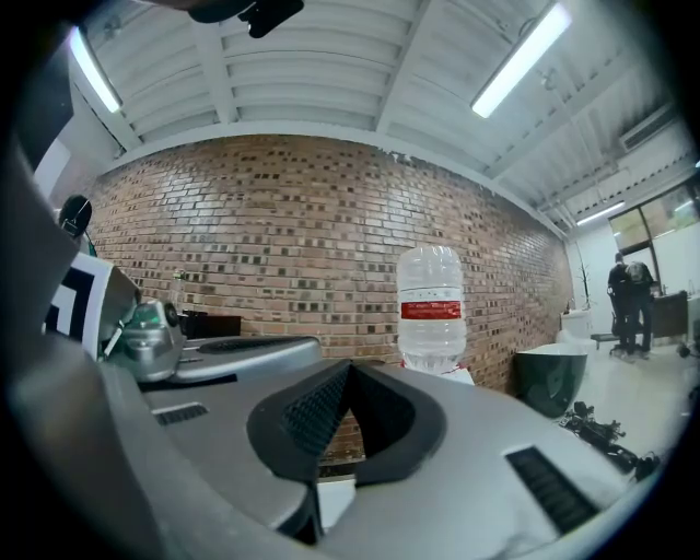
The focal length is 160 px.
Let me know the depth of the bottle at x=431, y=307. Give it in centimeters. Answer in a sentence.
Answer:
In camera coordinates, the bottle at x=431, y=307 has a depth of 45.8 cm.
Length of the straight line joining the bottle at x=431, y=307 and the spot at pixel x=419, y=175? Give it in centimeters. Answer in a sentence.
Answer:
Measured in 3D, the distance from the bottle at x=431, y=307 to the spot at pixel x=419, y=175 is 128.1 cm.
What is the distance between the spot at pixel x=249, y=313 and the spot at pixel x=433, y=294, measured point to point? Give it in centimeters. Answer in a sentence.
Answer:
The direct distance between the spot at pixel x=249, y=313 and the spot at pixel x=433, y=294 works out to 84.6 cm.
Is the camera more than 51 cm away from the spot at pixel x=468, y=279?
Answer:
Yes
please estimate depth for the spot at pixel x=419, y=175
Give it in centimeters. Answer in a sentence.
Answer:
From where the picture was taken, the spot at pixel x=419, y=175 is about 122.9 cm away.
